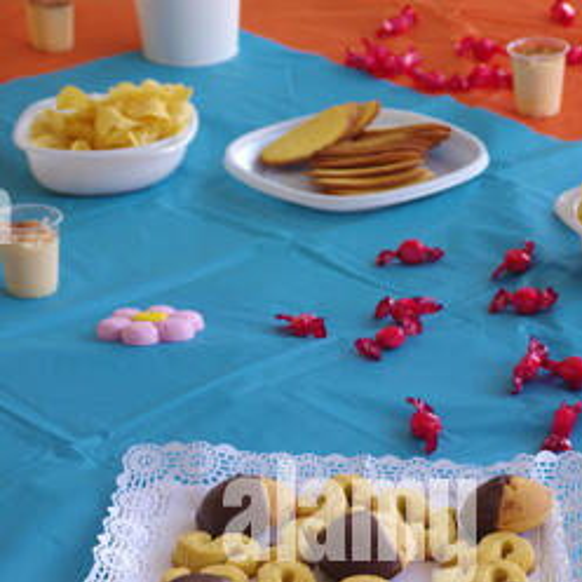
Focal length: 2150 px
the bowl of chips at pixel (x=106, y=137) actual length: 14 cm
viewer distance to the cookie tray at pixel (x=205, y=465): 131 cm
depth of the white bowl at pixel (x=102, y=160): 166 cm
